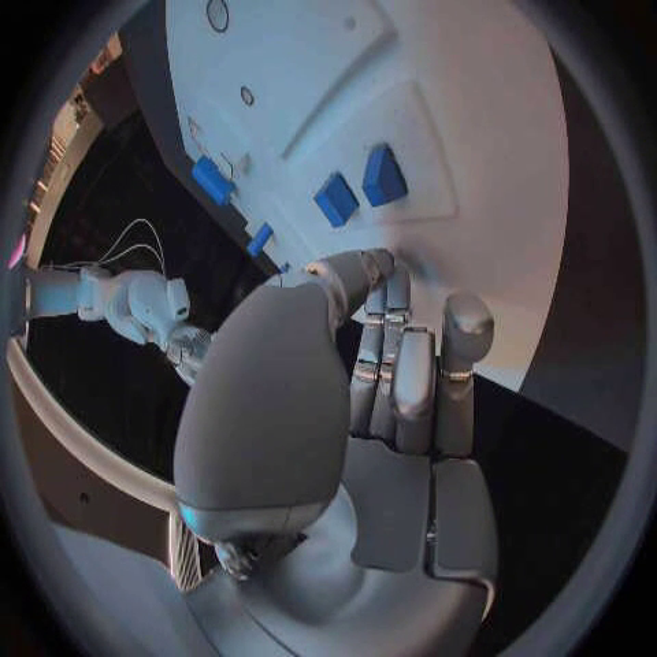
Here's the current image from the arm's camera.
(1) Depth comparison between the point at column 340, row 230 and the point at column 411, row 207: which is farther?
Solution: Of the point at column 340, row 230 and the point at column 411, row 207, the more distant from the viewpoint is the point at column 340, row 230.
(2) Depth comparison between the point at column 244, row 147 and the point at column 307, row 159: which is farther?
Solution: Of the point at column 244, row 147 and the point at column 307, row 159, the more distant from the viewpoint is the point at column 244, row 147.
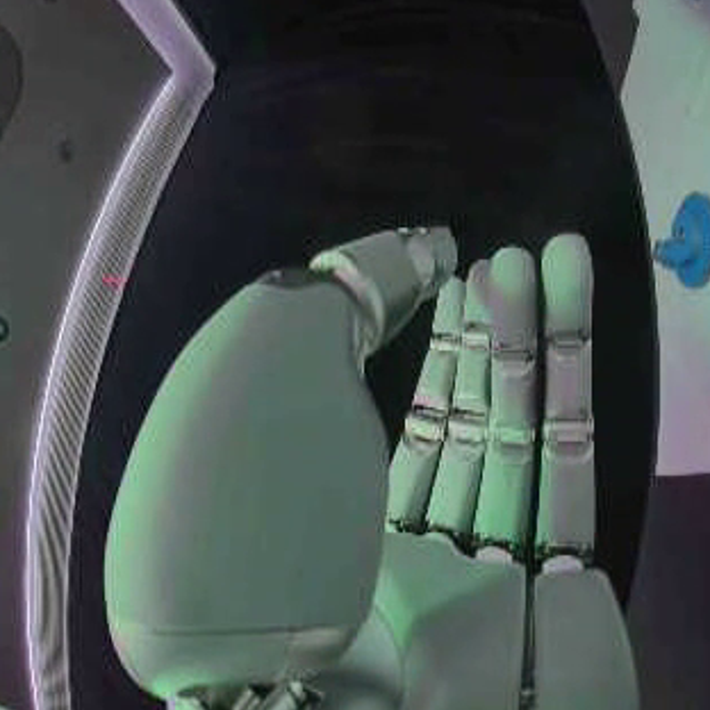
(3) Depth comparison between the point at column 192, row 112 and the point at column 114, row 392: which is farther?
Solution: Of the point at column 192, row 112 and the point at column 114, row 392, the more distant from the viewpoint is the point at column 192, row 112.
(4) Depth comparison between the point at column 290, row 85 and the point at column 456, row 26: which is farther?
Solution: Of the point at column 290, row 85 and the point at column 456, row 26, the more distant from the viewpoint is the point at column 290, row 85.
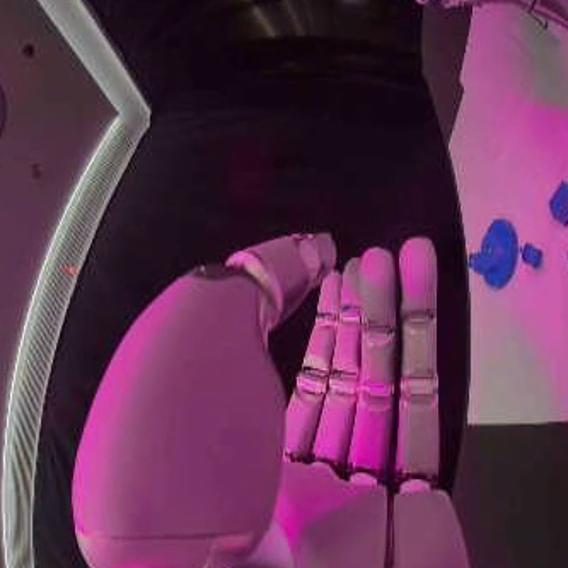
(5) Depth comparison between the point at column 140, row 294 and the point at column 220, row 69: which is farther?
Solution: Of the point at column 140, row 294 and the point at column 220, row 69, the more distant from the viewpoint is the point at column 220, row 69.
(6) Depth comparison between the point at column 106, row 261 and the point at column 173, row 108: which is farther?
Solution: Of the point at column 106, row 261 and the point at column 173, row 108, the more distant from the viewpoint is the point at column 173, row 108.
